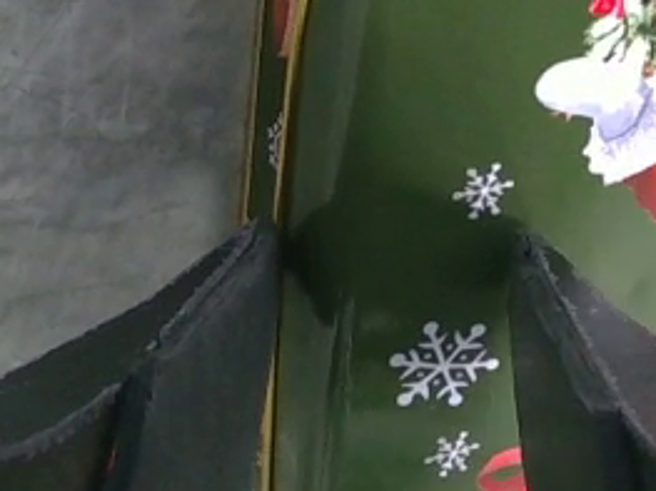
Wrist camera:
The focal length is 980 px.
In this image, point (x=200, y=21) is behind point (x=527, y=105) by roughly 36 mm.
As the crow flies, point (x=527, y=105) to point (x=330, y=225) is 33 mm.
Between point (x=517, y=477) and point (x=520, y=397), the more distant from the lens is point (x=517, y=477).
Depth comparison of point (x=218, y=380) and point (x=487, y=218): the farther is point (x=487, y=218).
